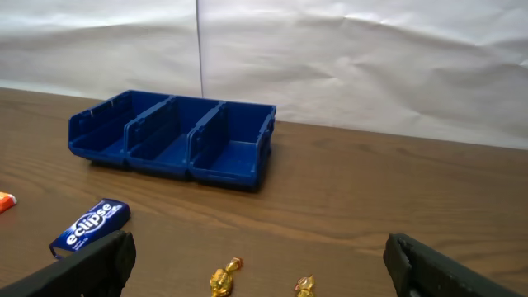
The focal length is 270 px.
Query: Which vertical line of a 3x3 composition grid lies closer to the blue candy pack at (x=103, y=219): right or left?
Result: left
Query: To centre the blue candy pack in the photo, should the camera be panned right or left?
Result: left
